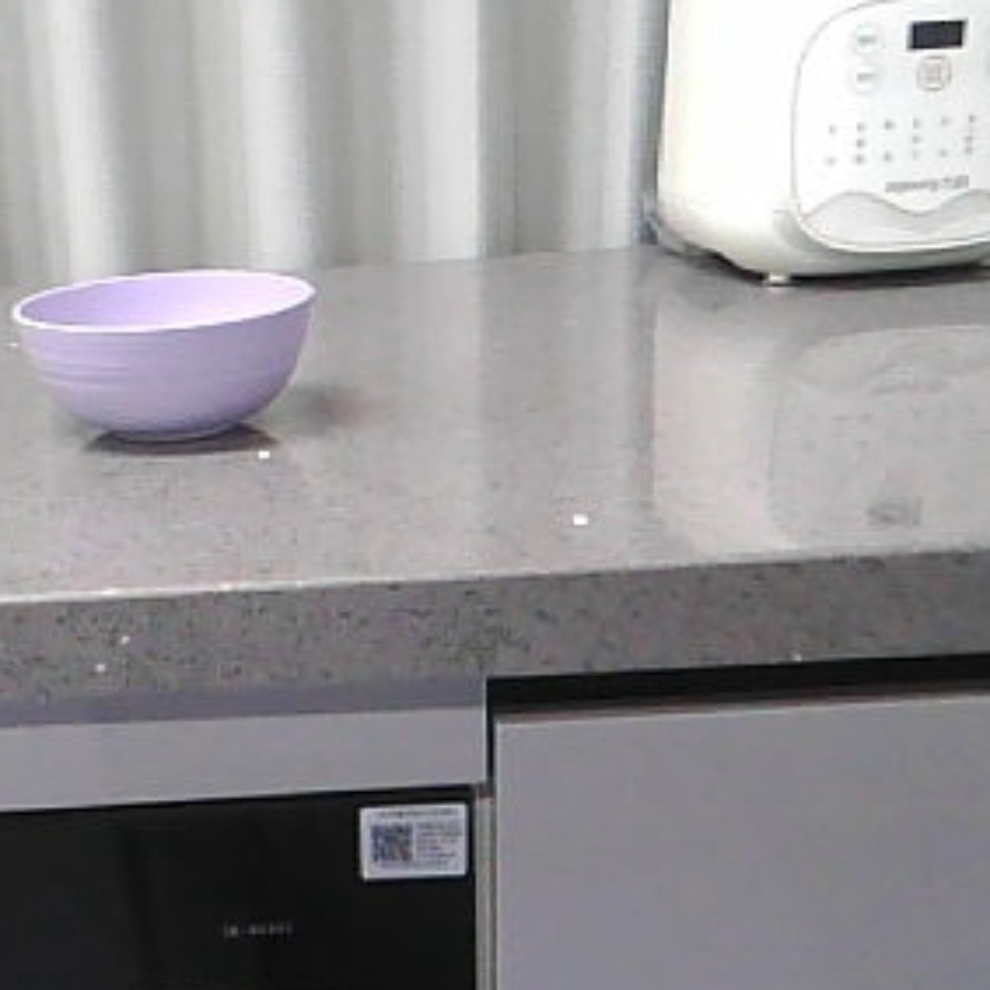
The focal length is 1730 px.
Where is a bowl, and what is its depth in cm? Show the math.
Location: (166, 355)
Edges: (29, 355), (299, 355)
Size in pixels = 299 - 29 = 270 px
Physical size: about 11.4 cm
Distance = focal length * physical size / size in pixels = 1730 * 11.4 / 270 = 73.0 cm
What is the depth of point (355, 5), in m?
1.13
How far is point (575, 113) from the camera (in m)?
1.16
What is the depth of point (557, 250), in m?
1.18
